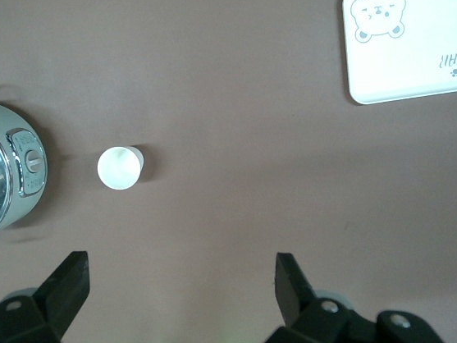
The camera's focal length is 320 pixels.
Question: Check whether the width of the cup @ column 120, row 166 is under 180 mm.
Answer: Yes

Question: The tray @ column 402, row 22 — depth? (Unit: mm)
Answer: I'd say 596 mm.

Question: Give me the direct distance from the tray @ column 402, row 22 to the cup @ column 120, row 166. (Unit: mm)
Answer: ~591 mm

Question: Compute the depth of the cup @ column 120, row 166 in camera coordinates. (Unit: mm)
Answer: Maybe 570 mm.

